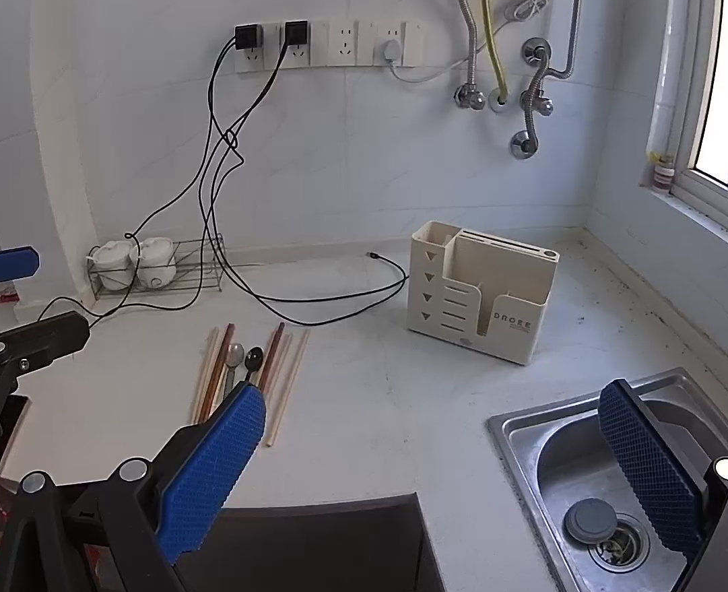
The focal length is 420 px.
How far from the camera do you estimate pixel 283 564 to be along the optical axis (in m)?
0.59

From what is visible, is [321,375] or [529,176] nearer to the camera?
[321,375]

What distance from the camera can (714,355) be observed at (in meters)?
0.54

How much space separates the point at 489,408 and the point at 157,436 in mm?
465

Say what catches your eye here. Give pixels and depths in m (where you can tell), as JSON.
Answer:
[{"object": "sink", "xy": [597, 490], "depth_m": 0.541}, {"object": "holder", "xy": [479, 301], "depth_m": 0.584}, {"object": "black cable", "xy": [326, 301]}]

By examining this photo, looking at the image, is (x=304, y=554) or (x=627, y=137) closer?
(x=304, y=554)

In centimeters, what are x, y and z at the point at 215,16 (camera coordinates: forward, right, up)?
(59.4, -29.4, 49.3)

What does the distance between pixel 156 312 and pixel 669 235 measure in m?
1.02

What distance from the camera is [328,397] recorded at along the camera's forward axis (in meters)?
0.57

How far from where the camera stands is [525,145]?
2.545ft

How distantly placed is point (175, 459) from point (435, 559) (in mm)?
390

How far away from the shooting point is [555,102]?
74.6cm

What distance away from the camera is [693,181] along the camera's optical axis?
0.61m

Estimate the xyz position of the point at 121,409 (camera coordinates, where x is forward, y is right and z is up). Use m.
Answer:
(0.536, -0.374, -0.174)

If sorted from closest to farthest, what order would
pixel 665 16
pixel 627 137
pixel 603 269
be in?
pixel 665 16, pixel 627 137, pixel 603 269

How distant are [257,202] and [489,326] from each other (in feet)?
1.70

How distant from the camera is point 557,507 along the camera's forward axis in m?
0.53

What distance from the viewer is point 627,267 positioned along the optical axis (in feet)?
2.57
